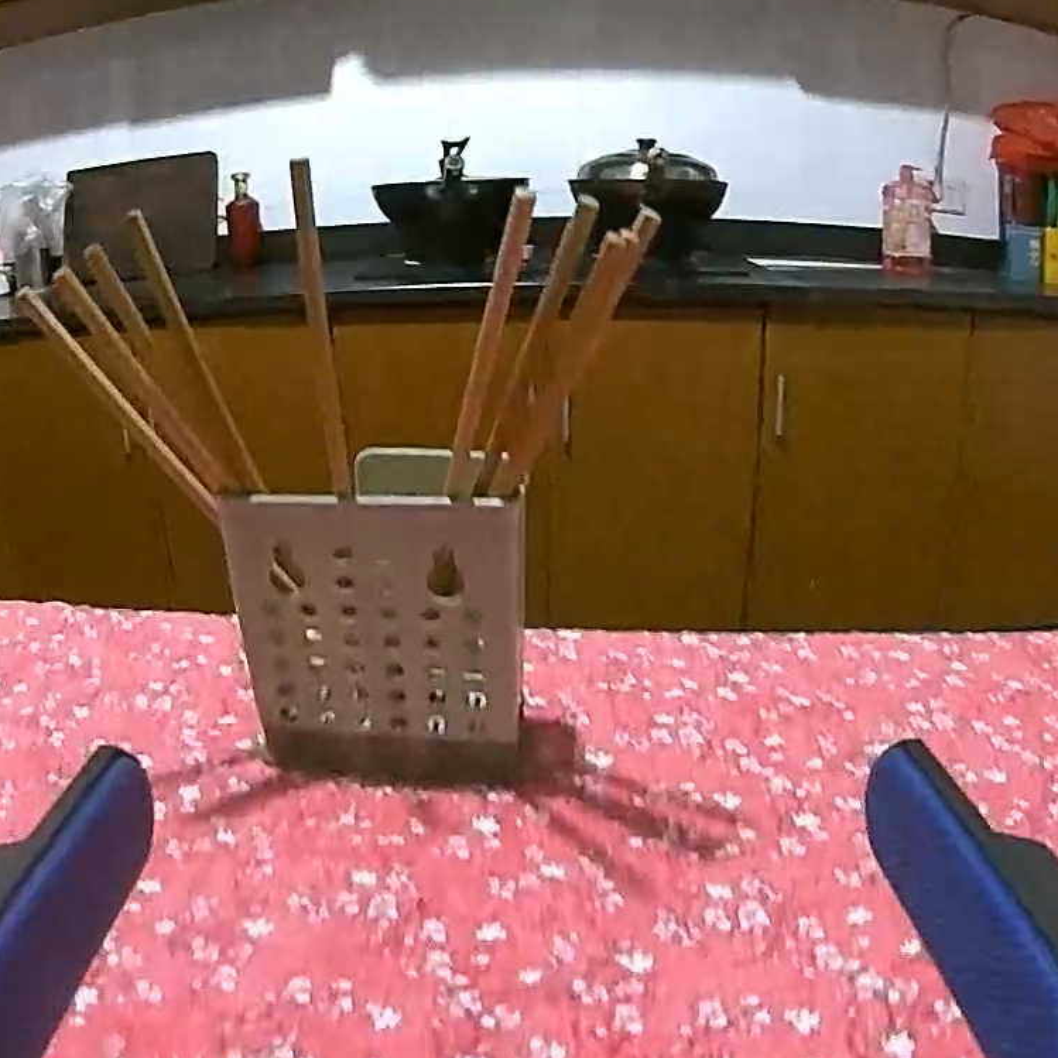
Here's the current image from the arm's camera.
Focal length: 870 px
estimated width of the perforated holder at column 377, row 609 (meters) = 0.13
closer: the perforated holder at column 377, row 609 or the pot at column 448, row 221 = perforated holder
